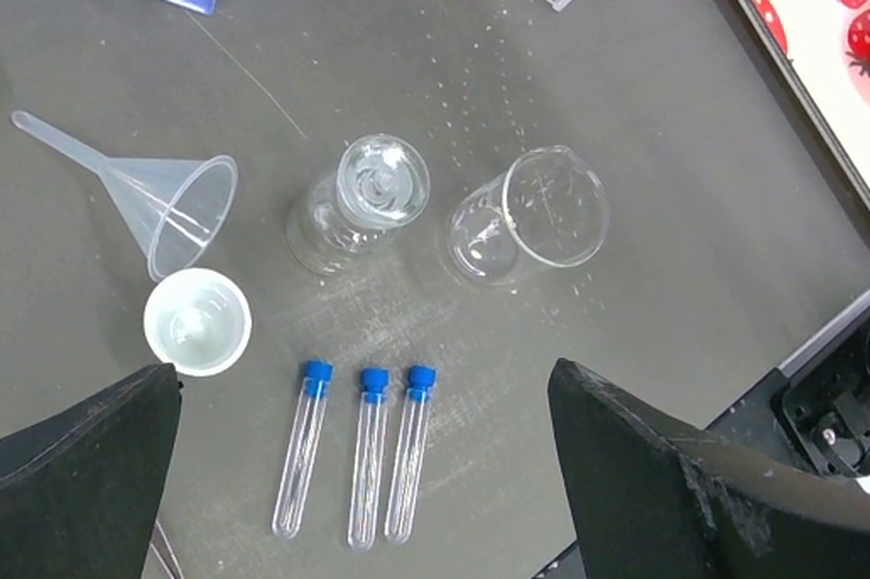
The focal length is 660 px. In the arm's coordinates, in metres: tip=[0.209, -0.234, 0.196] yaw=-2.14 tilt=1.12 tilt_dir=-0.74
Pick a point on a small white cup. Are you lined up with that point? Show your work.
Small white cup: pixel (198, 321)
Going straight down, the gripper lands at: (247, 412)
Error right in the image ≈ -0.027 m
Error up in the image ≈ 0.037 m
Image right, in the arm's axes = (cos(yaw), sin(yaw)) = (cos(-2.14), sin(-2.14)) = (-0.539, -0.842)
Image up, in the arm's axes = (-sin(yaw), cos(yaw)) = (0.842, -0.539)
Move = error right × image right + error up × image up = -0.027 × (-0.539, -0.842) + 0.037 × (0.842, -0.539) = (0.046, 0.003) m
Target = tip + move = (0.209, -0.234) + (0.046, 0.003) = (0.255, -0.231) m
Length of the move = √(0.046² + 0.003²) = 0.046 m
Lined up (within 0.02 m)? 0.046 ≥ 0.02, so no
